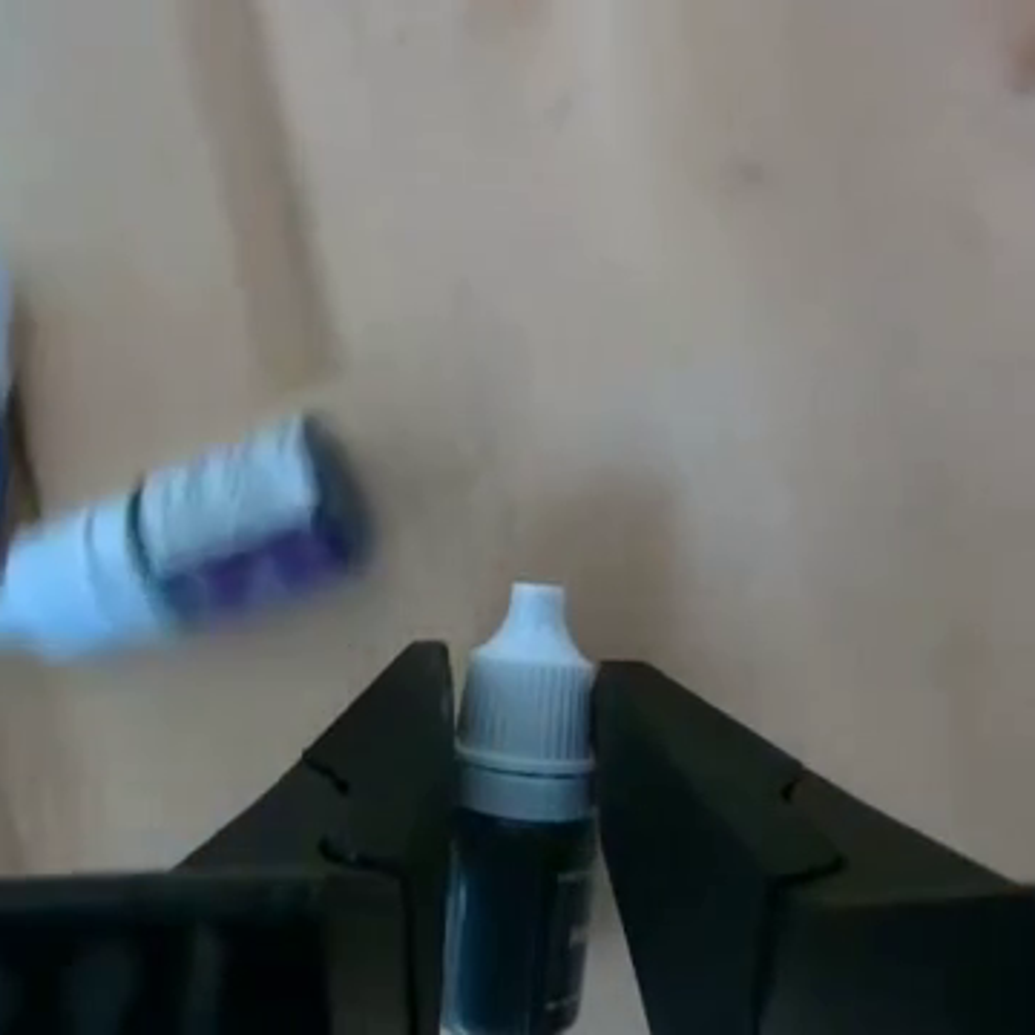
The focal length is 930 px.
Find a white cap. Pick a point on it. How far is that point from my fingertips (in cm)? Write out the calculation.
Where the fingertips would meet: at (534, 689), depth ≈ 11.0 cm
White cap: at (73, 605), depth ≈ 10.2 cm
Ahead = object depth - fingertip depth = 10.2 - 11.0 = -0.8 cm
Right of the fingertips ≈ -5.1 cm
Down from the fingertips ≈ -1.0 cm
Total distance = sqrt(ahead^2 + right^2 + down^2) = sqrt((-0.8)^2 + (-5.1)^2 + (-1.0)^2) = 5.3 cm
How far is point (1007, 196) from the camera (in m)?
0.108
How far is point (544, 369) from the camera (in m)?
0.113
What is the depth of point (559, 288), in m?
0.113
